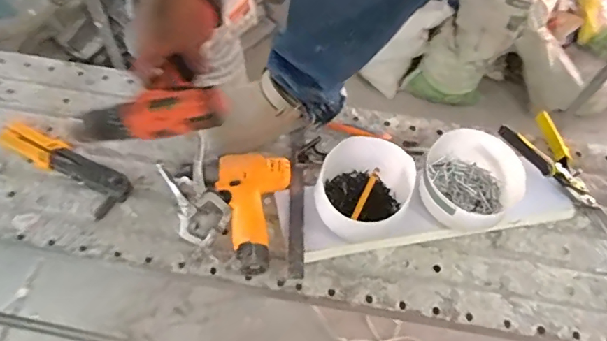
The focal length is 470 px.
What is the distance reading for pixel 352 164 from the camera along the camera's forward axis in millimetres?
793

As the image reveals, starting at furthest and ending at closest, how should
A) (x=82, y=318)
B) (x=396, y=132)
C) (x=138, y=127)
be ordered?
(x=82, y=318) → (x=396, y=132) → (x=138, y=127)

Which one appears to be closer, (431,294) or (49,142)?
(431,294)

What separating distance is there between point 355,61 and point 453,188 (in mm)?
268

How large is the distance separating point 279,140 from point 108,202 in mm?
308

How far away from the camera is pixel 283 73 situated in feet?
2.481

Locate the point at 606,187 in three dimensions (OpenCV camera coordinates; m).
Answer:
(0.551, 0.031, 0.854)

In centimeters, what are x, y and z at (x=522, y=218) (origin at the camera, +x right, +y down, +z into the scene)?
(36.6, 8.0, 78.6)

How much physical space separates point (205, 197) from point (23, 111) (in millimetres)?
413

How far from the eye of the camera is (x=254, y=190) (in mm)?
754

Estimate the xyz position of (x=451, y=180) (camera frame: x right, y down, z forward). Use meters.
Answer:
(0.249, 0.017, 0.792)

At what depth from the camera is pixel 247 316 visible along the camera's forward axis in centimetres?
190.8

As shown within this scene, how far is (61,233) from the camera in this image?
750mm

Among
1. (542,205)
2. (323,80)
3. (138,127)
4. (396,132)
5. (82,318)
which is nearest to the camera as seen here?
(138,127)

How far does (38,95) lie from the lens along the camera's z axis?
0.898 m

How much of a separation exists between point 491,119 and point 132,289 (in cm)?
193.5

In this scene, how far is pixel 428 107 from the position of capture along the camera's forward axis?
8.340ft

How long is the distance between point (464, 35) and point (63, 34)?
1.839 meters

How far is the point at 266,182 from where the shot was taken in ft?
2.499

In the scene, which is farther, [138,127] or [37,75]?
[37,75]

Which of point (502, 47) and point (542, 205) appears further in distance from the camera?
point (502, 47)

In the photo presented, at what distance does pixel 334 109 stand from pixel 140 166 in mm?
355

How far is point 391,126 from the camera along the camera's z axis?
0.893m
